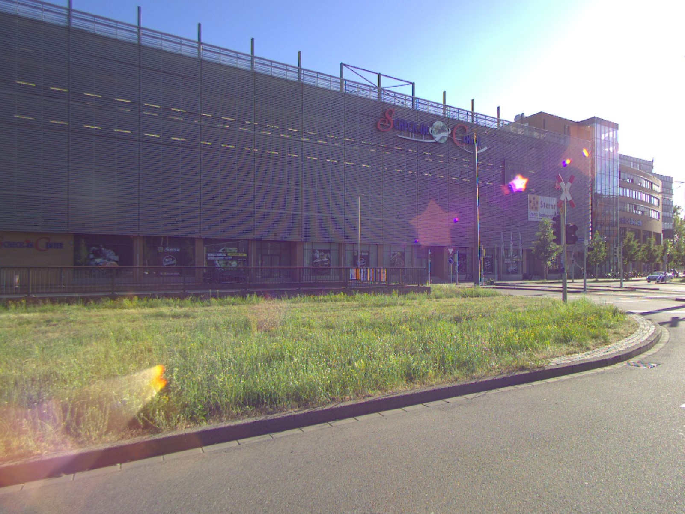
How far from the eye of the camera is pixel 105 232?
40240 millimetres

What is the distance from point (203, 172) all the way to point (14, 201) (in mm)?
15129

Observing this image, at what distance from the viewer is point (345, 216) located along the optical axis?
1984 inches

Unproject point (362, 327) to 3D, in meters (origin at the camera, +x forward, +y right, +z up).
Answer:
(9.58, 0.46, -1.54)

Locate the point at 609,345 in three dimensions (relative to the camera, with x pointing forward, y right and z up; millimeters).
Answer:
(7526, 4995, -1584)

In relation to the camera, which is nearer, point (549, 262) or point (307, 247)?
point (307, 247)

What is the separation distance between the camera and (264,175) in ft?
151

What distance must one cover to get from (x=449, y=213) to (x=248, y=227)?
2810 centimetres

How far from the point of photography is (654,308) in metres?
14.4

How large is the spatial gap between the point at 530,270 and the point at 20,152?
221 ft

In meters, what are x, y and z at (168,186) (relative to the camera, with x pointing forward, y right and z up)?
(41.89, -16.61, 6.51)

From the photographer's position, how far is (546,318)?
1072 cm

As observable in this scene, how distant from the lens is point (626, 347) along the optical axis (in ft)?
24.1

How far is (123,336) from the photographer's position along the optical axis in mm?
8589

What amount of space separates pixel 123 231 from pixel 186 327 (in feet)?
118

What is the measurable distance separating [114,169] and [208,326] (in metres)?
36.9

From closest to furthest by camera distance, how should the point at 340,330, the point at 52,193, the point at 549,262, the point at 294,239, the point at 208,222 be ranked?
the point at 340,330 → the point at 52,193 → the point at 208,222 → the point at 294,239 → the point at 549,262

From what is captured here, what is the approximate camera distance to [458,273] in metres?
55.9

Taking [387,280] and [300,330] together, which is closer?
[300,330]

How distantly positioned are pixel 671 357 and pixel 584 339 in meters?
1.39

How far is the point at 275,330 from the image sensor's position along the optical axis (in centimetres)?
907

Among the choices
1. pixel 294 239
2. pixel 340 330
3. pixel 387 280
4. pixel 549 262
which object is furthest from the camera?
pixel 549 262

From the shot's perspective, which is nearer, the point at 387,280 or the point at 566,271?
the point at 387,280
